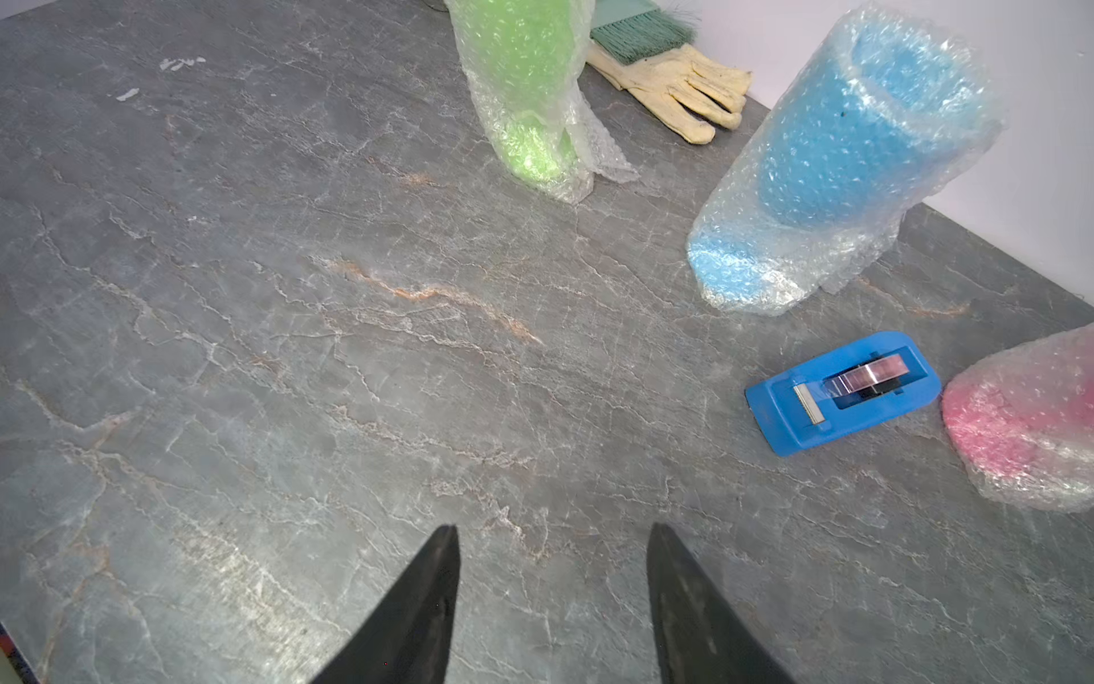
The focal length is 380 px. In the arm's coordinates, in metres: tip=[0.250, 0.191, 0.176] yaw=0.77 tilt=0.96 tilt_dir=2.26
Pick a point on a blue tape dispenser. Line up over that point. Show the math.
Blue tape dispenser: at (841, 391)
Where the gripper would land: (520, 552)
Error right in the picture ~ 0.219 m
Error up in the picture ~ 0.095 m
Picture right, in the arm's axes = (cos(yaw), sin(yaw)) = (cos(0.77), sin(0.77)) = (0.718, 0.696)
Picture up, in the arm's axes = (-sin(yaw), cos(yaw)) = (-0.696, 0.718)
Move = error right * picture right + error up * picture up = 0.219 * (0.718, 0.696) + 0.095 * (-0.696, 0.718) = (0.091, 0.221) m
Goal = tip + move = (0.250, 0.191) + (0.091, 0.221) = (0.341, 0.412) m
Distance to move = sqrt(0.091**2 + 0.221**2) = 0.239 m
Lined up before the move (within 0.02 m)? 0.239 >= 0.02, so no
